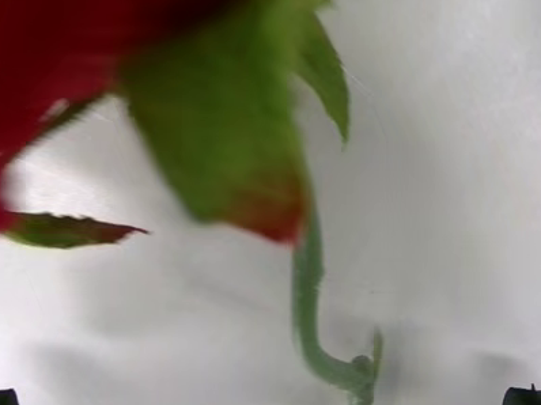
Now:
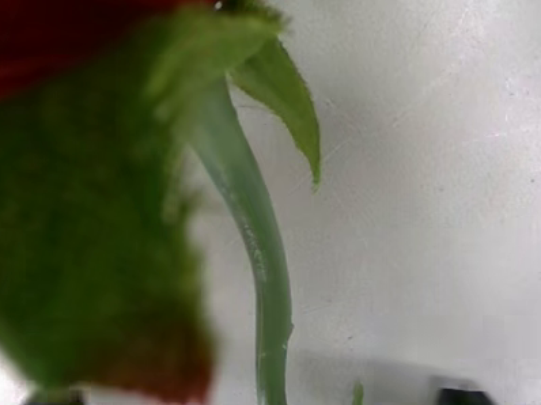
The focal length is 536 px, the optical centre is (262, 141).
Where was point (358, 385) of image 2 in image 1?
[378, 334]
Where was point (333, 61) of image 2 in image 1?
[357, 41]
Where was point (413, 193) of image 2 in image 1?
[428, 158]
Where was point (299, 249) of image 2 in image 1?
[326, 209]
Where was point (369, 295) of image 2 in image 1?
[388, 252]
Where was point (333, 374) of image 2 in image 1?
[356, 325]
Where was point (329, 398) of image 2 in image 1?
[352, 348]
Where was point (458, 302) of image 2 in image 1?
[469, 258]
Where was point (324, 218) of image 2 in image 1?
[348, 181]
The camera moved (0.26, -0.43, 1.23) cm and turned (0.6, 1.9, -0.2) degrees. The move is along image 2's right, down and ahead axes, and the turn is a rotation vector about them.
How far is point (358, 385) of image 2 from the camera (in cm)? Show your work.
In image 1: (378, 334)
Lens distortion: small
With the camera's turn undone = (378, 334) rotated by (-0.6, -1.9, 0.2) degrees = (359, 339)
Shift in y = 339 − 385 = -46 px
Pixels from centre = 339 − 141 = 198 px
Depth = (focal length × move down − pixels from centre × move ahead) ÷ shift = (536 × (-0.43) − 198 × 1.23) ÷ (-46) = (-230.48 − 243.54) ÷ (-46) = -474.02 ÷ (-46) = 10.3 cm
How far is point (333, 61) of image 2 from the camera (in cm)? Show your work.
In image 1: (357, 41)
Lens distortion: small
With the camera's turn undone = (357, 41) rotated by (-0.6, -1.9, 0.2) degrees = (339, 48)
Shift in y = 48 − 61 = -13 px
Pixels from centre = 48 − 141 = -93 px
Depth = (focal length × move down − pixels from centre × move ahead) ÷ shift = (536 × (-0.43) − (-93) × 1.23) ÷ (-13) = (-230.48 − (-114.39)) ÷ (-13) = -116.09 ÷ (-13) = 8.9 cm
